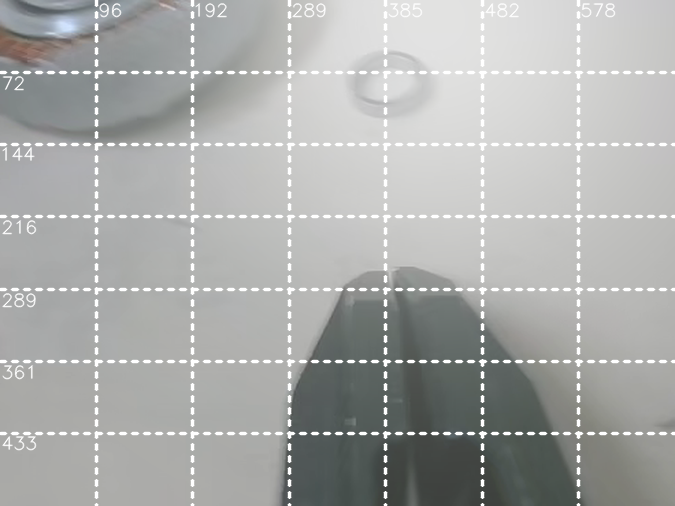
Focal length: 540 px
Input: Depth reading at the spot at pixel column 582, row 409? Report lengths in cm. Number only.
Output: 9.7
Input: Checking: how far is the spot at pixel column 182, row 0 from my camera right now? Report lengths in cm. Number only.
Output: 12.9
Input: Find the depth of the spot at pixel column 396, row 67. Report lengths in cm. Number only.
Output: 14.7
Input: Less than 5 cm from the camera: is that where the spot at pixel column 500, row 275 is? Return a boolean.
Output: false
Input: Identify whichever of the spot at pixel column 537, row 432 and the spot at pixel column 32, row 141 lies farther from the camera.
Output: spot at pixel column 32, row 141
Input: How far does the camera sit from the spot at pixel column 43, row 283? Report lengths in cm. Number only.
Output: 13.2
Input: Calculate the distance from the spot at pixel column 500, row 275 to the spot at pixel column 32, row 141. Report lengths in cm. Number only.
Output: 13.7
